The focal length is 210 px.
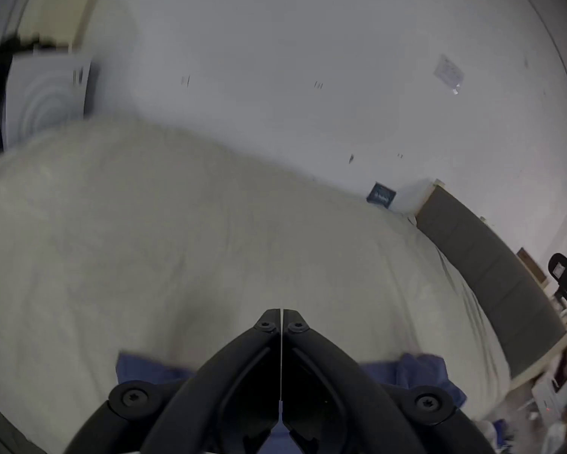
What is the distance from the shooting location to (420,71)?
2.646 ft

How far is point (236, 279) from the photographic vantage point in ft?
1.29

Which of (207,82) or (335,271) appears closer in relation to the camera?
(335,271)

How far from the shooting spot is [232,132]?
1019mm

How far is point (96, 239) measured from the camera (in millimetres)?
302

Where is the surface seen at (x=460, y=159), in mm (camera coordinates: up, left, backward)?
(445, -1218, -1095)

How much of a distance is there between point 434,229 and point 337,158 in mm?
698

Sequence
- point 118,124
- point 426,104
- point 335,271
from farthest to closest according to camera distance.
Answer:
point 426,104 > point 118,124 > point 335,271

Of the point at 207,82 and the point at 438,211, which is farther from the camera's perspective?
the point at 438,211

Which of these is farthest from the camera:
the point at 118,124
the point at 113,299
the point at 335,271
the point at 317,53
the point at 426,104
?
the point at 426,104

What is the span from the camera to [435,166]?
113.3 centimetres

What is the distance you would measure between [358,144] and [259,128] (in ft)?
1.76

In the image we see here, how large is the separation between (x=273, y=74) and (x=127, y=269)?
3.299 ft

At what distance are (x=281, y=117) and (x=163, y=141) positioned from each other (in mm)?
577

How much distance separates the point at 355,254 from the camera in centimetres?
63.8

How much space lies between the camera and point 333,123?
1.00m

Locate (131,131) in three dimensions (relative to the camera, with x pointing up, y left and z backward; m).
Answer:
(0.386, 0.629, -0.681)

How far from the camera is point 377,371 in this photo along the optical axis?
1.116ft

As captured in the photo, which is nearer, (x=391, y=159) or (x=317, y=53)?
(x=317, y=53)

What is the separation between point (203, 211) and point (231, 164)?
359 mm

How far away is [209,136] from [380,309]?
3.536ft

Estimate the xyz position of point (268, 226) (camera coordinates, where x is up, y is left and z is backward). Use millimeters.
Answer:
(1, 41, -568)

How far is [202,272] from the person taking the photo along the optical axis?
370mm
